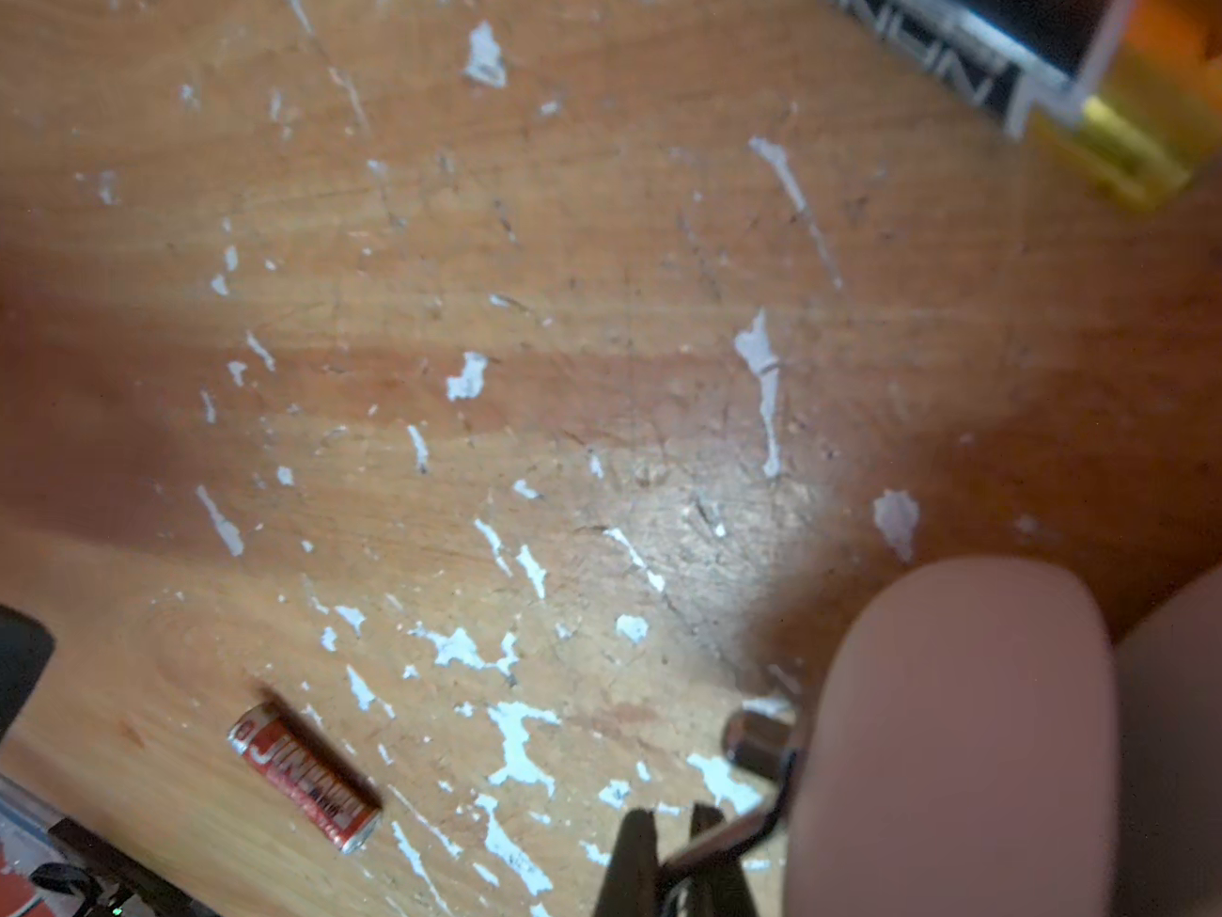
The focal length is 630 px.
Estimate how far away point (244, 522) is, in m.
0.159
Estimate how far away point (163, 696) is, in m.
0.233
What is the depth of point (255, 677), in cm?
19.1
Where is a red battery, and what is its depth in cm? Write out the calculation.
Position in the image: (267, 739)
Edge pixels: (242, 717), (368, 836)
Size in pixels = √((368 - 242)² + (836 - 717)²) = 173 px
Real size ≈ 4.9 cm
Distance from the camera = focal length · real size / size in pixels = 630 · 4.9 / 173 = 17.8 cm
